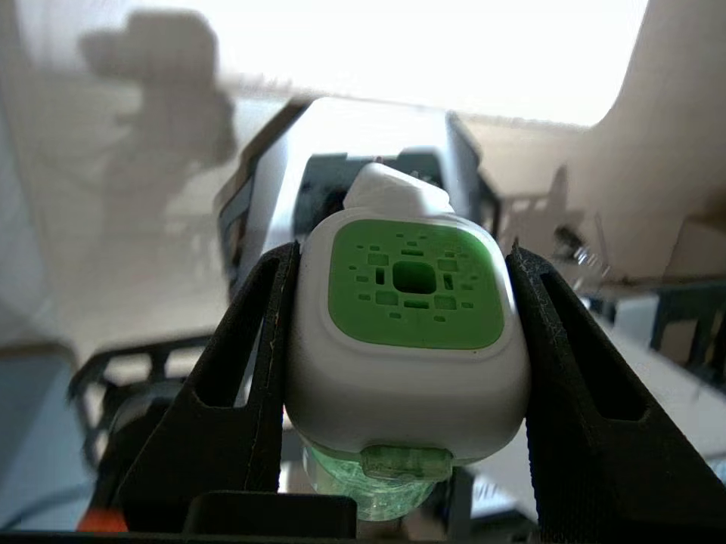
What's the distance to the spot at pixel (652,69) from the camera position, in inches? 46 in.
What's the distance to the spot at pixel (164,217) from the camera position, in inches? 43 in.
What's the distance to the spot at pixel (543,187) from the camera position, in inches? 49 in.
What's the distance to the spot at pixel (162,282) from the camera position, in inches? 46 in.
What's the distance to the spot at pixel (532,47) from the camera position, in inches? 16 in.
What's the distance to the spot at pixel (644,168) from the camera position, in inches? 50 in.
